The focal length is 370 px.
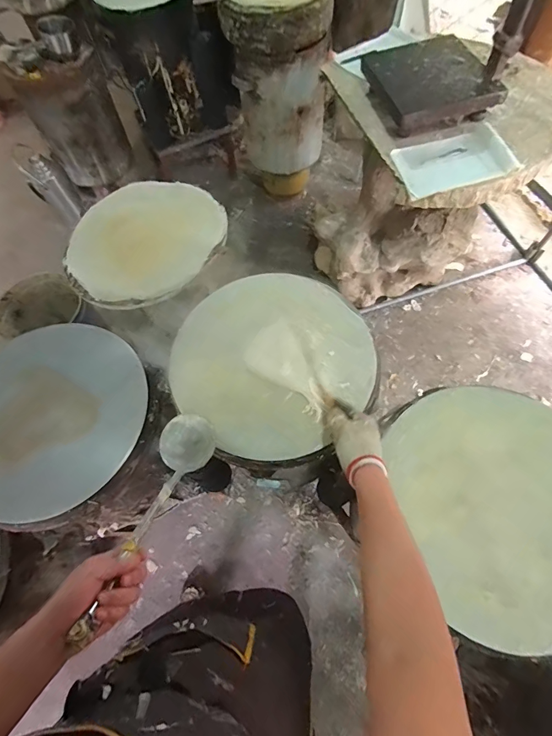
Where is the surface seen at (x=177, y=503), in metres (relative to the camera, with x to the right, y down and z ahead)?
(-0.288, 0.394, 1.081)

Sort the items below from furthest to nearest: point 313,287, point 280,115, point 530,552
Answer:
point 280,115 > point 313,287 > point 530,552

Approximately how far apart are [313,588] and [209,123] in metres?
2.285

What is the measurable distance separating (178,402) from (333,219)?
1190 millimetres

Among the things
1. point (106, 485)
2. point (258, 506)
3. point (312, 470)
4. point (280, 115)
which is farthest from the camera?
point (280, 115)

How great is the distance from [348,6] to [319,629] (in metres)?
2.753

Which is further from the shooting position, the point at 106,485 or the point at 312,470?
the point at 312,470

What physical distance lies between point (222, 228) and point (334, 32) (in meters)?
1.855

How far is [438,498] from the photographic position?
0.604 meters

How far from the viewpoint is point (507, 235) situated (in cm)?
188.5

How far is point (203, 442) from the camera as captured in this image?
2.164ft

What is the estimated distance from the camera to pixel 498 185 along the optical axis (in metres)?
1.026

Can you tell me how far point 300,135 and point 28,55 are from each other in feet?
3.866

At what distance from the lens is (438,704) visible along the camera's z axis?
0.289m

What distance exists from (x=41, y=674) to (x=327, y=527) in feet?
3.635

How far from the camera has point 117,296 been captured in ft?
2.734

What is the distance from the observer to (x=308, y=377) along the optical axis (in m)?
0.686

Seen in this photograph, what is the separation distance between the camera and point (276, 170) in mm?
1840

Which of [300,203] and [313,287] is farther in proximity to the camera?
[300,203]

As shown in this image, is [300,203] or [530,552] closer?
[530,552]

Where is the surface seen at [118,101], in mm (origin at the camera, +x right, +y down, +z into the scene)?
(-884, -1495, 2078)

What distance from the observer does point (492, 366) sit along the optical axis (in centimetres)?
156.6

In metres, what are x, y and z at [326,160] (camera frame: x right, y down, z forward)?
(0.321, -1.323, 2.359)
